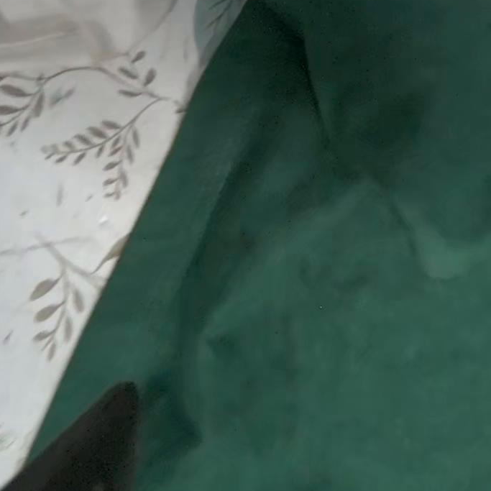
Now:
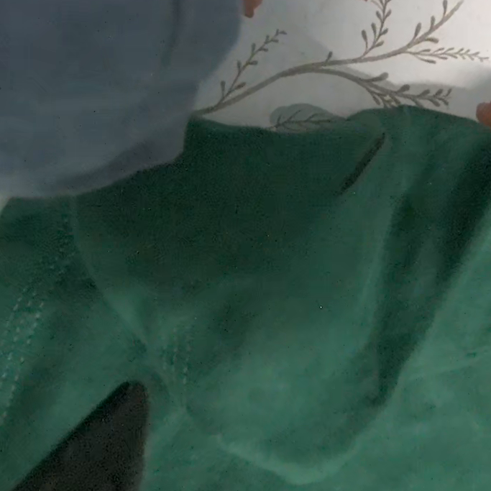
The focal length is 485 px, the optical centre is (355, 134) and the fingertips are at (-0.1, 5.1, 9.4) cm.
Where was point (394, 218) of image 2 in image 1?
out of view
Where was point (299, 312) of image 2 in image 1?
[460, 111]
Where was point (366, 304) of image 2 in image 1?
out of view
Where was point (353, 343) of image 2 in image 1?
[488, 162]
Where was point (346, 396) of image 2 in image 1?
[481, 202]
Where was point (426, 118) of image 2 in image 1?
out of view
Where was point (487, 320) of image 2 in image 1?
out of view
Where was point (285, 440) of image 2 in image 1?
[440, 216]
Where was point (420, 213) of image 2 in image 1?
out of view
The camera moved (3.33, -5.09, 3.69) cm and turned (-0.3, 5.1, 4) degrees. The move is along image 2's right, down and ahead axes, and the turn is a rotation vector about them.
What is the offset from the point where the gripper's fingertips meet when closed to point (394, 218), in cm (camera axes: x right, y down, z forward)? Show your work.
Match in image 1: out of view, so can't triangulate
Depth by eye ~ 15.7 cm
Right of the camera ~ 1.2 cm
Down from the camera ~ 2.5 cm
From the fingertips = (right, down, depth) - fingertips = (1.2, 2.5, 15.7) - (-0.1, 5.1, 9.4) = (1.3, -2.6, 6.3) cm
Between the fingers? no
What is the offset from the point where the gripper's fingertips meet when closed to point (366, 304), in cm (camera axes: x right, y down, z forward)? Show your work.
Match in image 1: out of view, so can't triangulate
Depth by eye ~ 14.5 cm
Right of the camera ~ 0.3 cm
Down from the camera ~ 4.8 cm
From the fingertips = (right, down, depth) - fingertips = (0.3, 4.8, 14.5) - (-0.1, 5.1, 9.4) = (0.4, -0.3, 5.1) cm
Between the fingers? no
